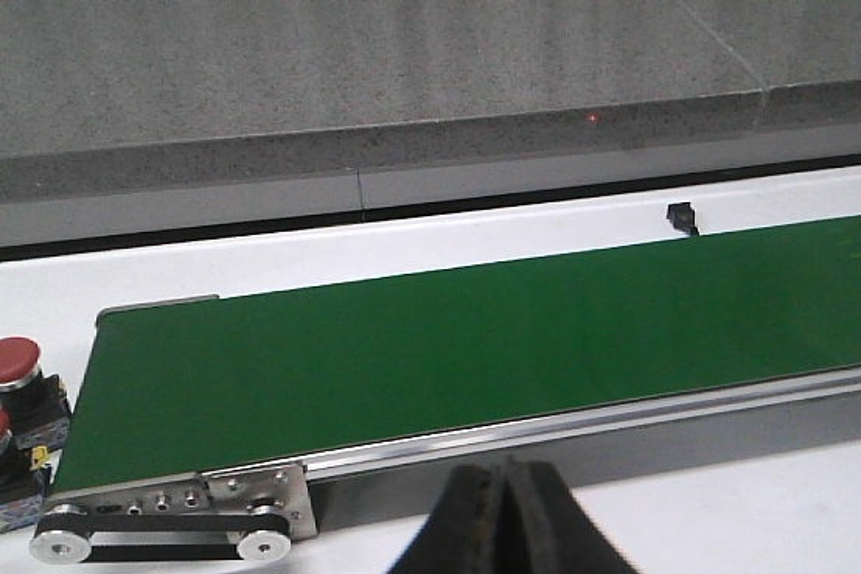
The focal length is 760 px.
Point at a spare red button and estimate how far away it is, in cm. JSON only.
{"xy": [16, 363], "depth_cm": 46.5}
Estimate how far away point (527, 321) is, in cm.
49.1
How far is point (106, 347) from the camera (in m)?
0.479
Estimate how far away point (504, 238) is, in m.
0.680
